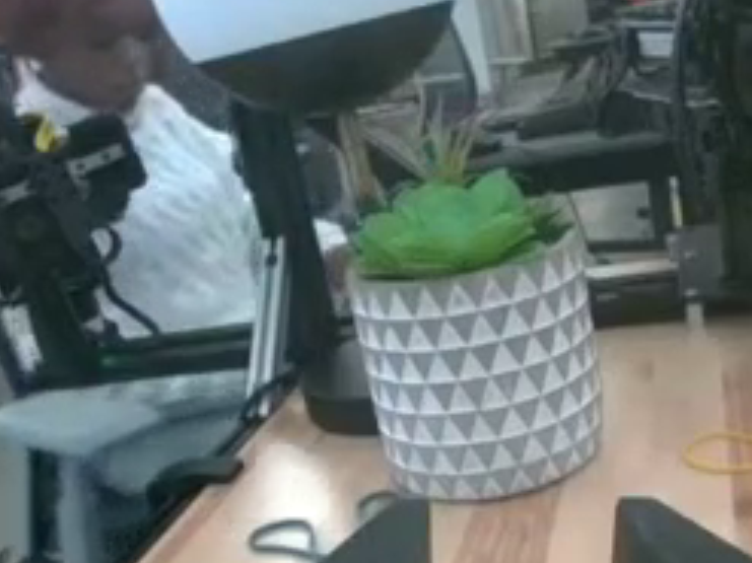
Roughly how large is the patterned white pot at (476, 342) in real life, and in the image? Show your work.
Physical span: about 12.3 cm
Edge pixels: (467, 274), (511, 495)
Span in the image = sqrt((511 - 467)^2 + (495 - 274)^2) = 225 px
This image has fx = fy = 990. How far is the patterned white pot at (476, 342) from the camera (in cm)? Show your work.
Depth = focal length * physical span / span in the image = 990 * 12.3 / 225 = 54.1 cm
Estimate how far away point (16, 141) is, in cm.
85.5
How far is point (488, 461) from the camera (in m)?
0.528
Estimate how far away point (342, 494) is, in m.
0.582
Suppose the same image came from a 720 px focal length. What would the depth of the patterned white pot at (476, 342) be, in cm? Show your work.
Depth = focal length * physical span / span in the image = 720 * 12.3 / 225 = 39.4 cm
